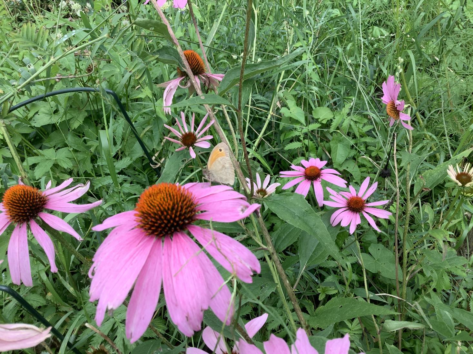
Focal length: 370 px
Prompt: Could you tell me whether the large pink coneflower @ (171,256) would fit into a gap 3 inches wide? Write 1 for yes and 0 for no.
Response: 0

Prompt: I'd like the real length of the pink petal @ (145,294), please. Reply in plain English.
Response: I make the pink petal @ (145,294) about 2.0 inches.

Prompt: How broad is the pink petal @ (145,294)? Reply in plain English.
Response: 0.5 inches or so.

